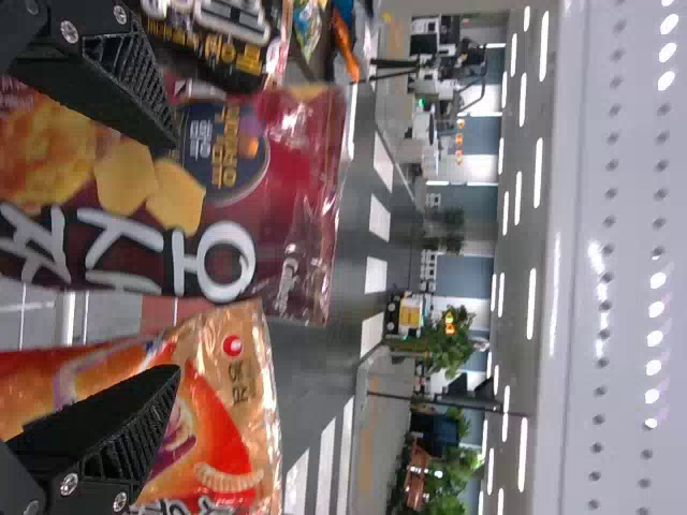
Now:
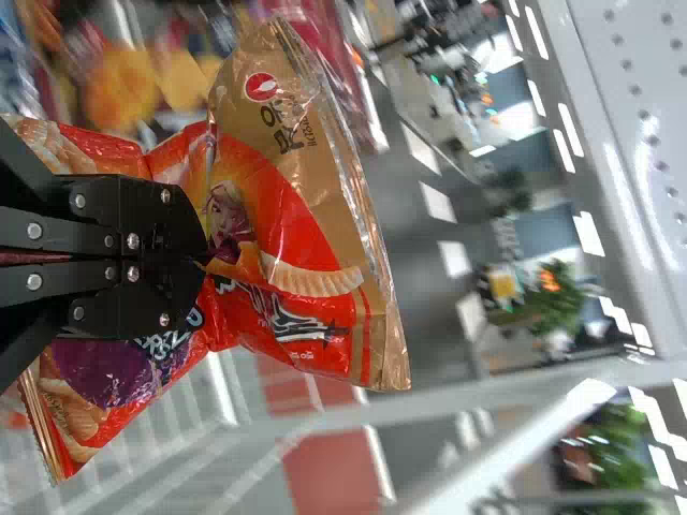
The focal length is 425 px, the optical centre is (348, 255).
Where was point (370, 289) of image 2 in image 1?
moved
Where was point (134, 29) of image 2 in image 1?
hidden
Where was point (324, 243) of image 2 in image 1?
moved
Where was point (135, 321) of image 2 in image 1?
out of view
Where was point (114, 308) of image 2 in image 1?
out of view
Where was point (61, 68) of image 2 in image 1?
out of view
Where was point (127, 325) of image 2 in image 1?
out of view
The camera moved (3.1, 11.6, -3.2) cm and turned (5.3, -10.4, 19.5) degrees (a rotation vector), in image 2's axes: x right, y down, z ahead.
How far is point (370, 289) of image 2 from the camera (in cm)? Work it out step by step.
In image 1: it moved, so can't triangulate
Depth ≈ 15.3 cm
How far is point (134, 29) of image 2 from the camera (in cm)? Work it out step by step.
In image 1: hidden, so can't triangulate
Depth ≈ 29.6 cm
